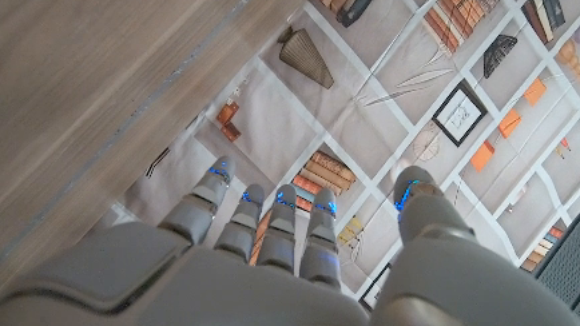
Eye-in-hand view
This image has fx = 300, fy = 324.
Operator: Tell me how far into the scene the spot at 559,235 sits, measured from the camera. Answer in cm. A rough figure will do.
Robot: 78
Operator: Any idea how far the spot at 559,235 is from the spot at 563,239 (cm)? A rough figure will do.
Robot: 102
Operator: Please tell me the depth of the spot at 95,6 as seen from the camera. Answer in cm. A rough figure will do.
Robot: 16
Operator: Is the spot at 126,42 in front of the spot at 563,239, as seen from the camera? Yes or no?
Robot: yes
Operator: As seen in the photo, which lies farther from the camera: the spot at 281,94 or the spot at 143,148?
Robot: spot at 281,94
Operator: depth from camera for the spot at 215,87
Answer in cm. A rough figure will do.
Robot: 54
